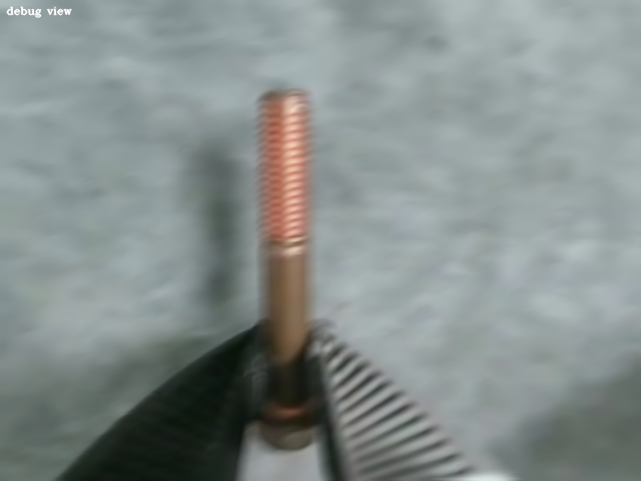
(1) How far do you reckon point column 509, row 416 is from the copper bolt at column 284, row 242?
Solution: About 10 cm.
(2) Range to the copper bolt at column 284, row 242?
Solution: It's roughly 11 cm from the lens.
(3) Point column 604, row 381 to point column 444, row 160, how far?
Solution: ~8 cm
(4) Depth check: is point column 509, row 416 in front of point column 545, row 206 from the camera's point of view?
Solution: No.
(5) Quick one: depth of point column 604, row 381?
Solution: Maybe 16 cm.
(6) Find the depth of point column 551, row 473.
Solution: 17 cm.
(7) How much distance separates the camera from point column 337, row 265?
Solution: Point column 337, row 265 sits about 14 cm away.
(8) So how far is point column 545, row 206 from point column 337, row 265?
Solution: My estimate is 5 cm.
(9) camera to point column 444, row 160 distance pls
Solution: Close to 13 cm.
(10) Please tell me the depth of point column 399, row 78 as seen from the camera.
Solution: About 12 cm from the camera.
